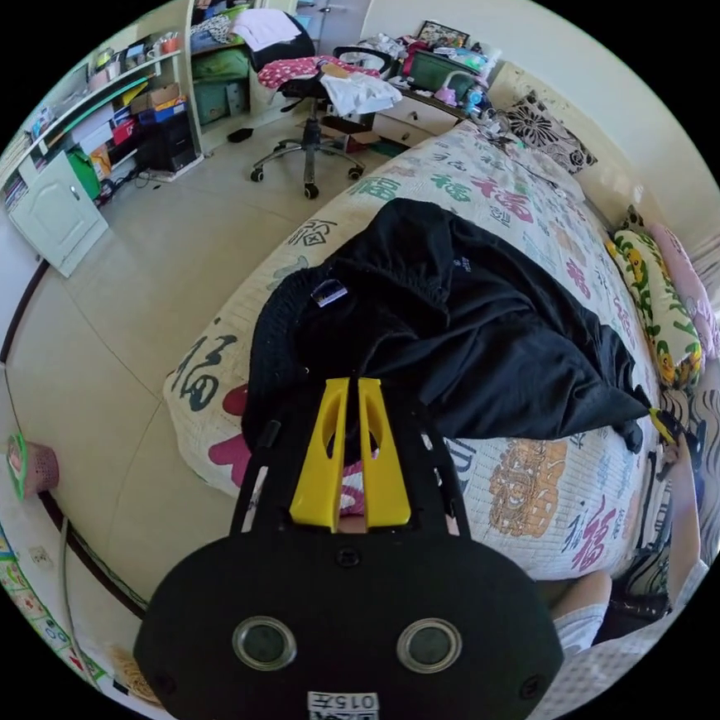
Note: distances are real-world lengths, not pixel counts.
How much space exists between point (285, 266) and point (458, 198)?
1.594ft

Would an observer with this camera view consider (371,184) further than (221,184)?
No

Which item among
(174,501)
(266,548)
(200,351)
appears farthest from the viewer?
(174,501)

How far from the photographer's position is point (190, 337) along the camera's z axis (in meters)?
0.77

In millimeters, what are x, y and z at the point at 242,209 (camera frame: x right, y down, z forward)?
(-625, -820, 1010)

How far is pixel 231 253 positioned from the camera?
918mm

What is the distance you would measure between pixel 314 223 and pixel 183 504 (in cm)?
95.6

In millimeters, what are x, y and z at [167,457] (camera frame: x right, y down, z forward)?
(-700, 342, 617)

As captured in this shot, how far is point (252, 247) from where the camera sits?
946mm

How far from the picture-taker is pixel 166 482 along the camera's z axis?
1.926 feet

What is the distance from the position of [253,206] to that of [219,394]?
1.25 metres

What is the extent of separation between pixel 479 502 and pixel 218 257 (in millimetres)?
1244

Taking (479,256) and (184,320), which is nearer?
(479,256)

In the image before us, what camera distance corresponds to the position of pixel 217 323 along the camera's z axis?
27.8cm

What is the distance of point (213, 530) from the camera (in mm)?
574

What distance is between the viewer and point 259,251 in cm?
94.5

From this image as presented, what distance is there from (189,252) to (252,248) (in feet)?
1.11

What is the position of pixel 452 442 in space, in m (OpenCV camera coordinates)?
(0.123, 0.107, 0.282)

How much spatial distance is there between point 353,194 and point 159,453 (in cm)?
101.2

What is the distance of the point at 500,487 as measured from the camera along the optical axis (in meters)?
0.28

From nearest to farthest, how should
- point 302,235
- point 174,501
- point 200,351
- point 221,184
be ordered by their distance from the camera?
point 200,351 < point 302,235 < point 174,501 < point 221,184

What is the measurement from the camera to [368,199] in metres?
0.41

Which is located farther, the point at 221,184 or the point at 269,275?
the point at 221,184
